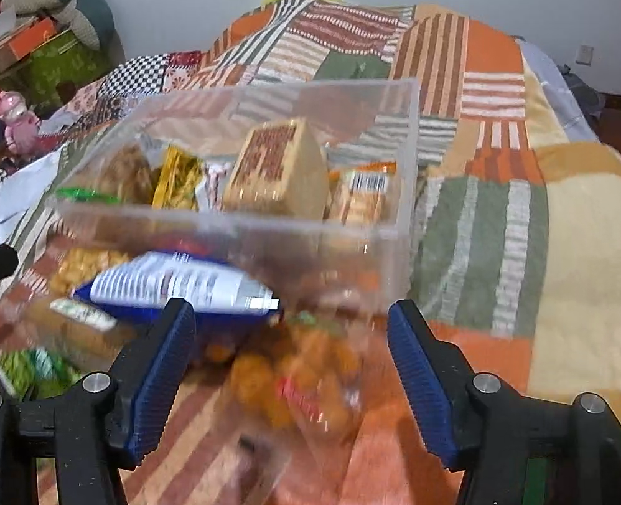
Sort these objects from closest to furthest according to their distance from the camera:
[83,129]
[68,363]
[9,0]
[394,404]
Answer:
[394,404]
[68,363]
[83,129]
[9,0]

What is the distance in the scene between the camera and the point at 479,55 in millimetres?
533

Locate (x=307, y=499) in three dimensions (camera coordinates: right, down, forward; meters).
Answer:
(0.000, 0.117, 0.155)

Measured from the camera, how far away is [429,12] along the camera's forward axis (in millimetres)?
644

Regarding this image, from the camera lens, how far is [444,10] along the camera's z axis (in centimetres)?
62.2

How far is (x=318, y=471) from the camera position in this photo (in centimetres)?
16.5

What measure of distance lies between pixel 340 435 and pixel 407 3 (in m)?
1.567

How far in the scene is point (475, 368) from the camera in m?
0.193

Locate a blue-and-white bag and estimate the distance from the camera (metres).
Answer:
(182,287), 0.170 metres

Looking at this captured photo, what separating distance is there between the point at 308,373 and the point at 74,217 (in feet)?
0.643

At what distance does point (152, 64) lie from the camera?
3.093 feet

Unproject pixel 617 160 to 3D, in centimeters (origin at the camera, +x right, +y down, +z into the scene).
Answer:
(27.1, -7.1, 25.0)

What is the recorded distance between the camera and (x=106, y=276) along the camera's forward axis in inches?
6.72

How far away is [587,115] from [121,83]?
1.607 metres

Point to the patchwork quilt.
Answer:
[517,149]

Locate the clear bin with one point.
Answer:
[380, 174]

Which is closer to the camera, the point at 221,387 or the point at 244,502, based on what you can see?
the point at 244,502

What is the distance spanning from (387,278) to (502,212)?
4.26 inches

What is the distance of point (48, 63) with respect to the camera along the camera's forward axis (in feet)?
3.842
